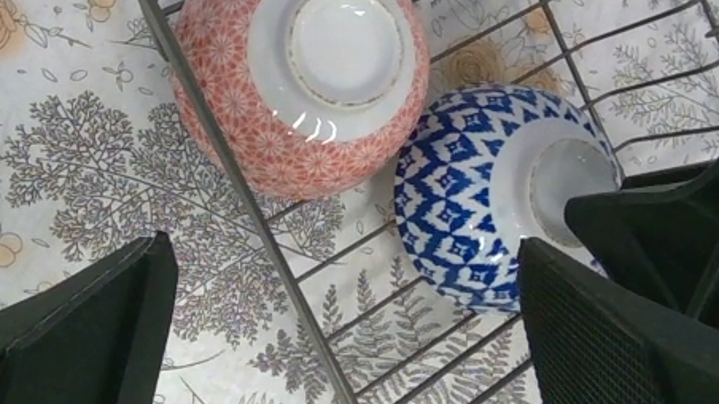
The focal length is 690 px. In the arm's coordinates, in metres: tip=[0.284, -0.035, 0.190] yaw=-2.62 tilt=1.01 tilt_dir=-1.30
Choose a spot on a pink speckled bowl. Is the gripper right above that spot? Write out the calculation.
Pink speckled bowl: pixel (299, 24)
Where the gripper would land: (202, 231)
Offset right in the image: about 0.020 m
Offset up in the image: about 0.077 m
Image right, in the arm's axes = (cos(yaw), sin(yaw)) = (cos(-2.62), sin(-2.62)) = (-0.867, -0.498)
Image up, in the arm's axes = (-sin(yaw), cos(yaw)) = (0.498, -0.867)
Move = offset right * image right + offset up * image up = 0.020 * (-0.867, -0.498) + 0.077 * (0.498, -0.867) = (0.021, -0.077) m
Target = tip + move = (0.284, -0.035) + (0.021, -0.077) = (0.305, -0.112) m
Length of the move = sqrt(0.021^2 + (-0.077)^2) = 0.080 m
Lined up (within 0.02 m)? 0.080 >= 0.02, so no
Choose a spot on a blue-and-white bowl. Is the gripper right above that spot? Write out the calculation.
Blue-and-white bowl: pixel (505, 155)
Where the gripper would land: (202, 231)
Offset right in the image: about 0.116 m
Offset up in the image: about 0.033 m
Image right, in the arm's axes = (cos(yaw), sin(yaw)) = (cos(-2.62), sin(-2.62)) = (-0.867, -0.498)
Image up, in the arm's axes = (-sin(yaw), cos(yaw)) = (0.498, -0.867)
Move = offset right * image right + offset up * image up = 0.116 * (-0.867, -0.498) + 0.033 * (0.498, -0.867) = (-0.084, -0.086) m
Target = tip + move = (0.284, -0.035) + (-0.084, -0.086) = (0.200, -0.121) m
Length of the move = sqrt((-0.084)^2 + (-0.086)^2) = 0.120 m
Lined up (within 0.02 m)? 0.120 >= 0.02, so no
